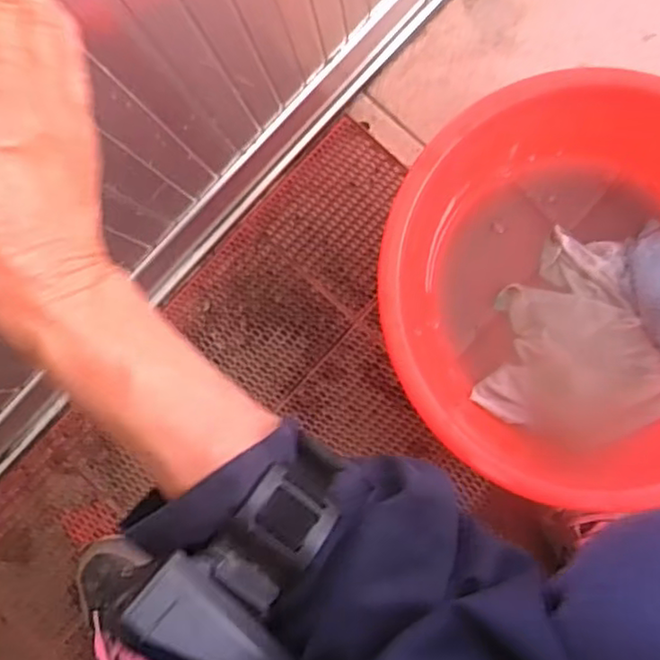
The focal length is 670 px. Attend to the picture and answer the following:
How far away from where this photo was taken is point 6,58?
9.81 inches

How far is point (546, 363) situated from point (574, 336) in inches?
1.47

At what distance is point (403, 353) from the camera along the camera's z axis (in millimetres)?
544

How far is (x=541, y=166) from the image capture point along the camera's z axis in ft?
2.08

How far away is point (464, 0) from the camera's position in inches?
26.62

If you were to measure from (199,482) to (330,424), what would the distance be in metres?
0.40

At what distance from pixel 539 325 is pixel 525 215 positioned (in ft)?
0.36

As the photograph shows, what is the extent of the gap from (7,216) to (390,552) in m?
0.19

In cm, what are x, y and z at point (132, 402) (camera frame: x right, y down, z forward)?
(-7.4, 2.8, 26.6)

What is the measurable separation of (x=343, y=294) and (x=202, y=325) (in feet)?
0.47

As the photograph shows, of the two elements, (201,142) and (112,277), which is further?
(201,142)

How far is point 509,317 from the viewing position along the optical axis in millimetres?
637

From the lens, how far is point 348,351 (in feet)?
2.19

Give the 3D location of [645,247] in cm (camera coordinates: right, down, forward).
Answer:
(30.1, -7.9, 60.6)

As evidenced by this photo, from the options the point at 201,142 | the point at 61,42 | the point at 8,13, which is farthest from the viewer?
the point at 201,142

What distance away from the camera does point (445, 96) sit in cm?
67.0

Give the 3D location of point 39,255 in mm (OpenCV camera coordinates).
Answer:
(-104, -27, 257)

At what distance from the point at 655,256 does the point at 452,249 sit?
192mm

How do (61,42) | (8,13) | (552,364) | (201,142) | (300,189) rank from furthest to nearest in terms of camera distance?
(300,189) > (552,364) > (201,142) > (61,42) > (8,13)

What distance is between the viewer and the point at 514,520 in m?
0.63

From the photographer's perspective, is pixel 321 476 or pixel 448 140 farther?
pixel 448 140

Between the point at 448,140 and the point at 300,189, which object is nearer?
the point at 448,140

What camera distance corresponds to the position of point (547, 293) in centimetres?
62.7
